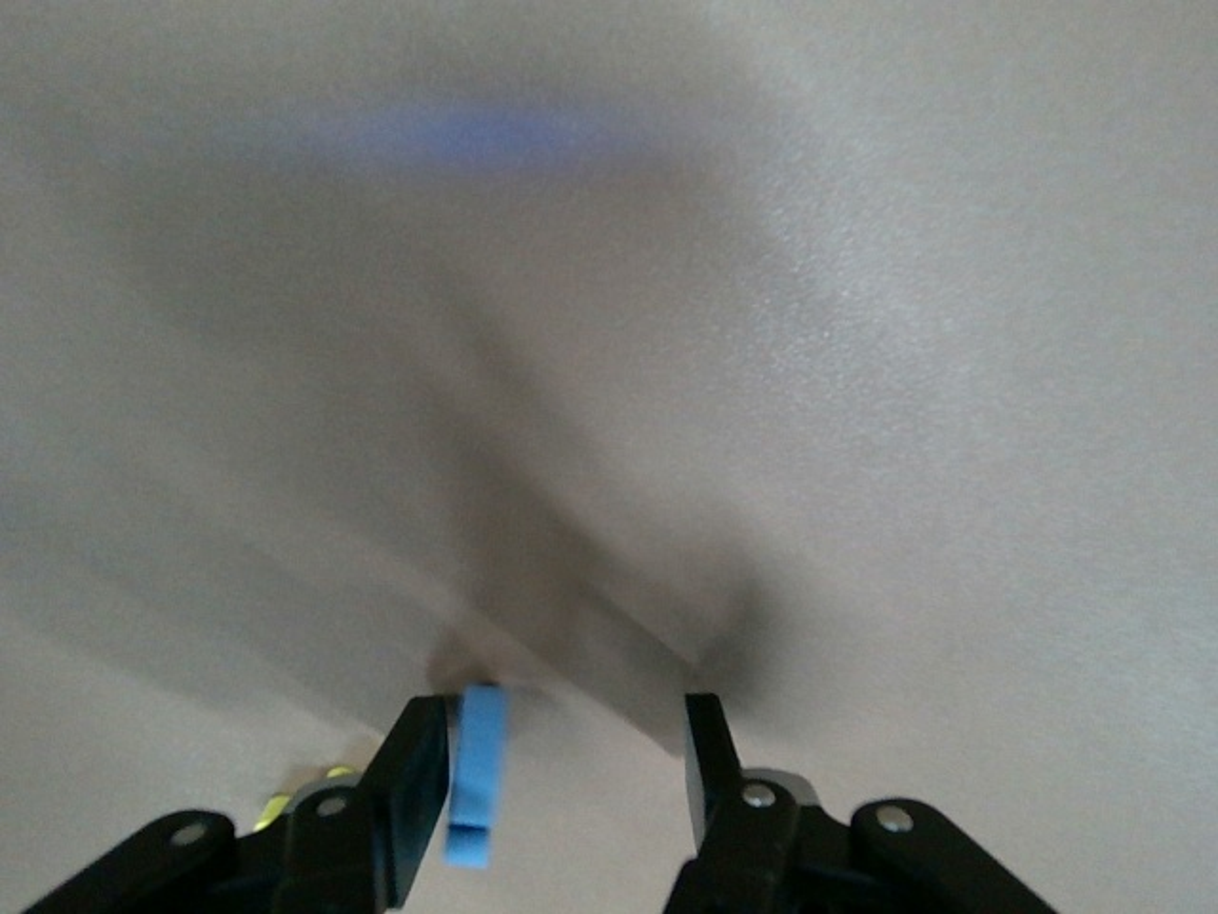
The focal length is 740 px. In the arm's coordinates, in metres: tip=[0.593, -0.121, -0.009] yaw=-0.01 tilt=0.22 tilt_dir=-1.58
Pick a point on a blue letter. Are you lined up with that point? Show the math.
Blue letter: pixel (476, 772)
Where the gripper would land: (565, 728)
Offset right in the image ≈ -0.016 m
Offset up in the image ≈ 0.005 m, ignoring height (the point only appears below the landing spot because of the viewpoint)
Image right, in the arm's axes = (cos(yaw), sin(yaw)) = (cos(-0.01), sin(-0.01)) = (1.000, -0.010)
Image up, in the arm's axes = (-sin(yaw), cos(yaw)) = (0.010, 1.000)
Move = offset right × image right + offset up × image up = -0.016 × (1.000, -0.010) + 0.005 × (0.010, 1.000) = (-0.016, 0.005) m
Target = tip + move = (0.593, -0.121) + (-0.016, 0.005) = (0.577, -0.116) m
Length of the move = √((-0.016)² + 0.005²) = 0.017 m
Lined up (within 0.02 m)? 0.017 < 0.02, so yes
